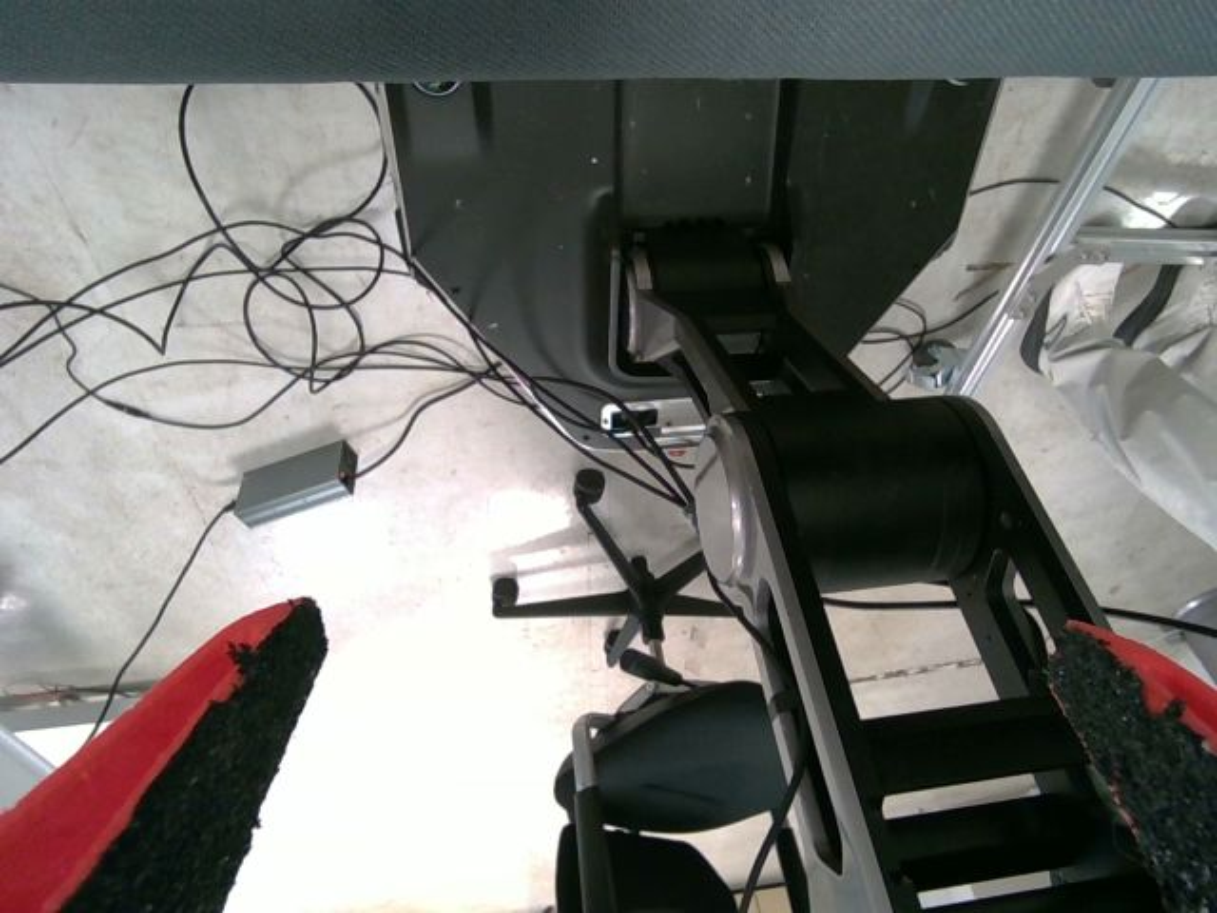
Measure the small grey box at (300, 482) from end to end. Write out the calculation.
Real size: about 22.5 cm
Edges: (235, 505), (357, 463)
Apparent size = sqrt((357 - 235)^2 + (505 - 463)^2) = 129 px
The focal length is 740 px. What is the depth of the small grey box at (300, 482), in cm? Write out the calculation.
Distance from the camera = focal length * real size / apparent size = 740 * 22.5 / 129 = 129.1 cm
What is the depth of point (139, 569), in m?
1.471
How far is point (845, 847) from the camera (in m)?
0.334
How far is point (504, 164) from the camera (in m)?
0.726
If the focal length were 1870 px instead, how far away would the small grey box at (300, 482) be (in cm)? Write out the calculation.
Distance from the camera = focal length * real size / apparent size = 1870 * 22.5 / 129 = 326.2 cm
